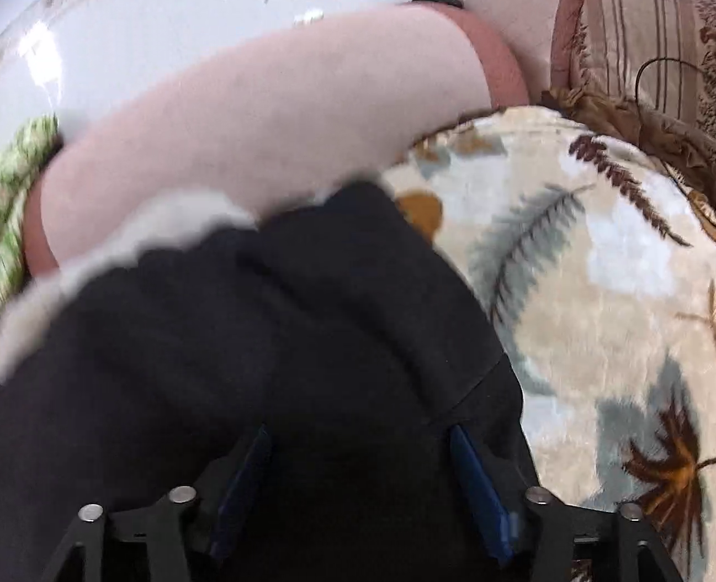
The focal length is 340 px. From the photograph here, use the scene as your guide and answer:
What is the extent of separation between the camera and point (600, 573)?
0.04 metres

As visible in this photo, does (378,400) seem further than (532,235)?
No

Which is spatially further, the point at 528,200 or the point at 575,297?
the point at 528,200

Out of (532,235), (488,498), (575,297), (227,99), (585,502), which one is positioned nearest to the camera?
(488,498)

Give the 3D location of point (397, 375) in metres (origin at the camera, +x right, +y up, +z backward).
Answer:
(0.015, -0.032, -0.125)

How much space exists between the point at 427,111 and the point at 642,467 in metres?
0.42

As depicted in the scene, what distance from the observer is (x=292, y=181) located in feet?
1.25

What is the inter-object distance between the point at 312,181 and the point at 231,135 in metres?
0.11

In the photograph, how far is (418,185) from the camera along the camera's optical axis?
1.073 feet

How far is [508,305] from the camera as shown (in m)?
0.20

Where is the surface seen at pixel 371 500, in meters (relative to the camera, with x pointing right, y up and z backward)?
(0.004, -0.069, -0.098)

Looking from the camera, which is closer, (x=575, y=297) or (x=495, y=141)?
(x=575, y=297)

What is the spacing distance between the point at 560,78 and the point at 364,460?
0.58 metres

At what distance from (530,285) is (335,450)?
16.4 centimetres

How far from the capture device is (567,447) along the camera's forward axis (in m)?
0.13

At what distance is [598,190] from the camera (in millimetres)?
264

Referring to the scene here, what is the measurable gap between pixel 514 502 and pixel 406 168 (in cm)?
35.5

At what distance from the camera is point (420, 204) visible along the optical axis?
0.982 feet

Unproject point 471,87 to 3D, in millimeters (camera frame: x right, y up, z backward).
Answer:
(147, 277, -377)

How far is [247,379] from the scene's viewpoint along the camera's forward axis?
0.13m

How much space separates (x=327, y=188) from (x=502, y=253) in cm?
23.7

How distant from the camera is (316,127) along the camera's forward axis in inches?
14.13

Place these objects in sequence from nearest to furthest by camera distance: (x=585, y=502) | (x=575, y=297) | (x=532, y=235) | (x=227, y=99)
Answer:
(x=585, y=502) → (x=575, y=297) → (x=532, y=235) → (x=227, y=99)
